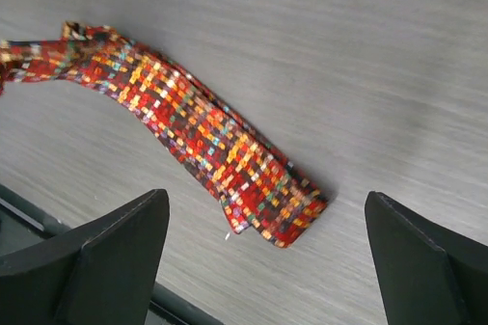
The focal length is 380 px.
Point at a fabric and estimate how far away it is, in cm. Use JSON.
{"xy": [263, 194], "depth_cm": 35.9}
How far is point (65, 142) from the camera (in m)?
0.487
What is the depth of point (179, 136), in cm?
39.4
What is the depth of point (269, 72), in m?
0.365
